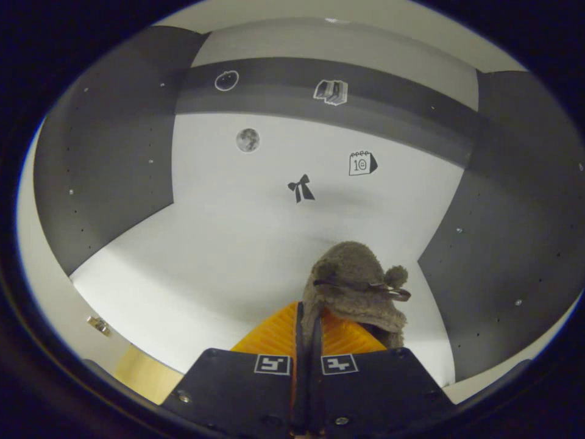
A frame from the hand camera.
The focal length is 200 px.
point 179,252 observed depth: 9 inches
point 351,170 z distance from camera: 10 inches
point 389,89 camera depth: 7 inches
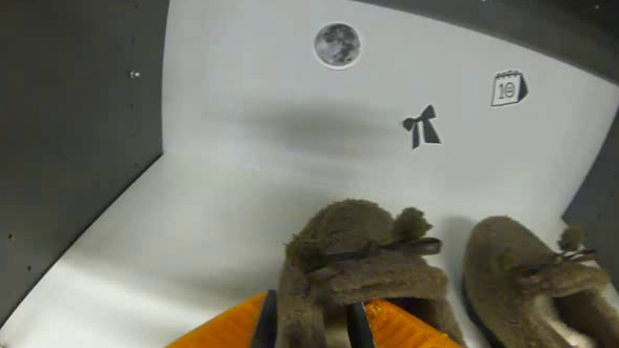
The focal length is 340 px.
point 562,149 observed depth: 11 inches
point 234,160 z distance from camera: 13 inches
point 436,171 camera depth: 13 inches
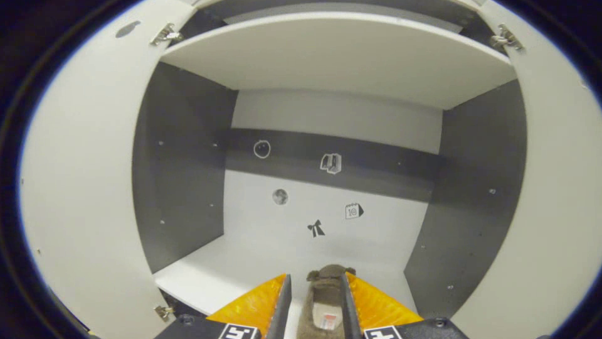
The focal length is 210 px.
point 395,94 observed depth: 14 inches
point 383,112 z distance from camera: 15 inches
point 243,102 camera depth: 19 inches
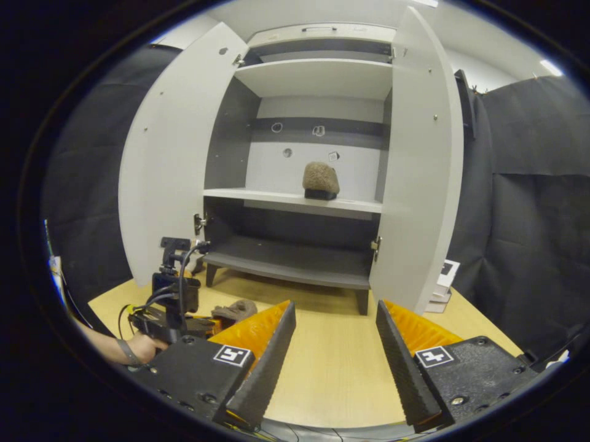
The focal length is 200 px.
point 359,198 observed depth: 26 inches
point 429,310 z distance from camera: 16 inches
point 356,100 camera depth: 23 inches
